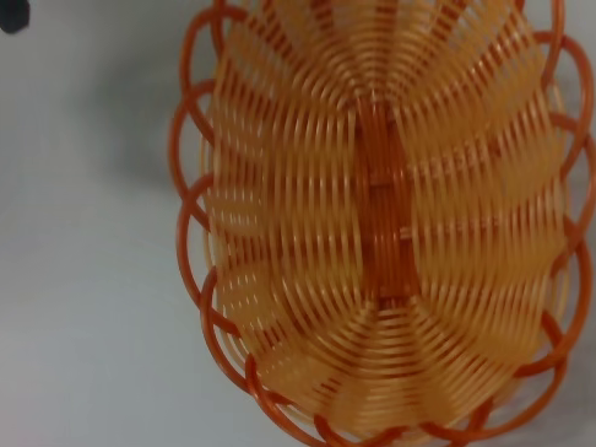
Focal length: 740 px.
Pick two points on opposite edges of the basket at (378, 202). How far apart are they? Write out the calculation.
Real size ≈ 11.2 cm
Opposite edges: (177, 233), (584, 233)
Apparent size = 584 - 177 = 407 px
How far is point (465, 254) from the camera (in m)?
0.23
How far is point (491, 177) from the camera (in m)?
0.23
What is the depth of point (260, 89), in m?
0.24
